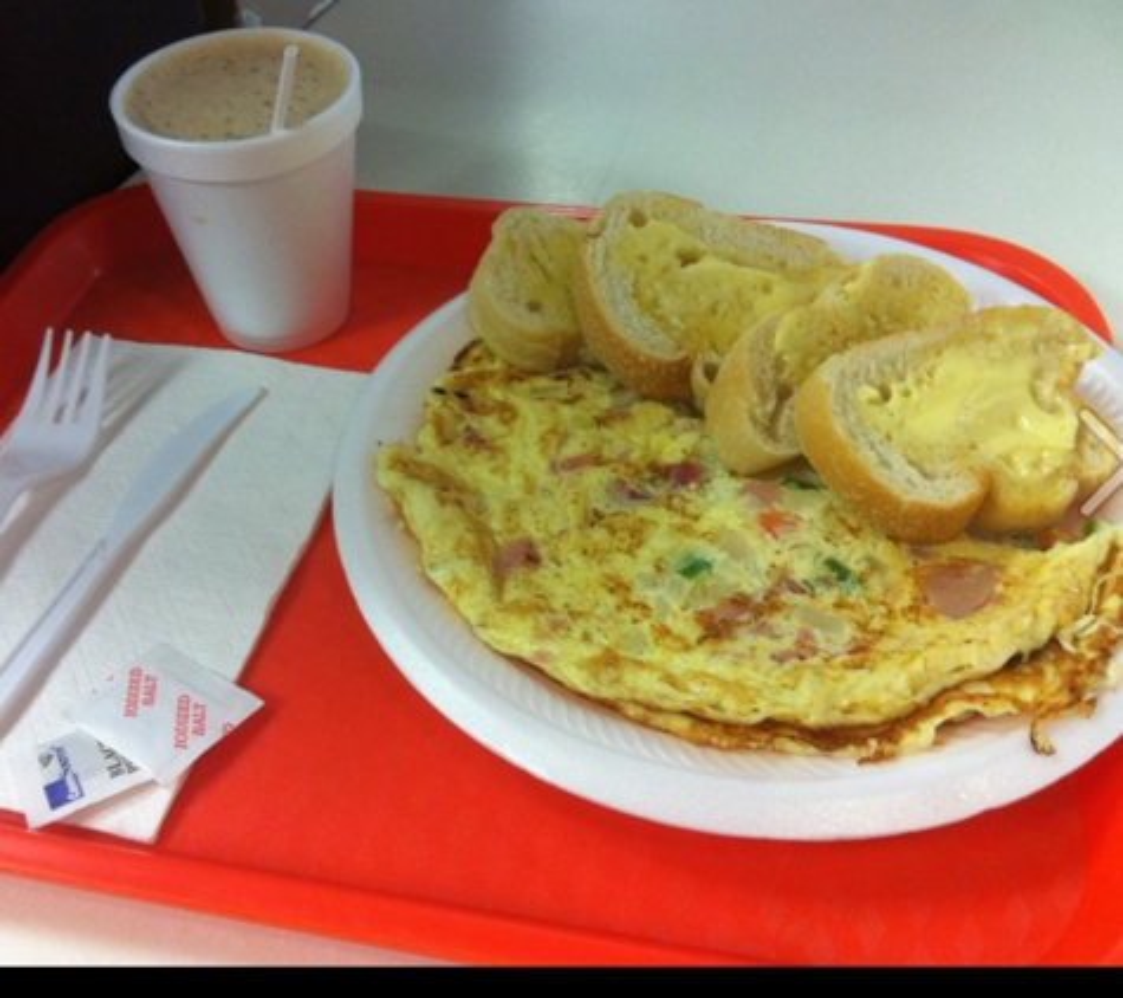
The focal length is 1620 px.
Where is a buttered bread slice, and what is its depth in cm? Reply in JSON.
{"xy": [956, 424], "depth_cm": 50.2}
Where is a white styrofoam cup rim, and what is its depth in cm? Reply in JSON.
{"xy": [249, 147], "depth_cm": 53.7}
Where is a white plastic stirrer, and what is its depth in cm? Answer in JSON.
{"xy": [284, 88], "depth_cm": 54.2}
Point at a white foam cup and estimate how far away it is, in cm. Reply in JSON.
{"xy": [261, 209], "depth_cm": 55.8}
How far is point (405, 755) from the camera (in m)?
0.475
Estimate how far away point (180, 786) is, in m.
0.465
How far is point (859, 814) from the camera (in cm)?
43.1
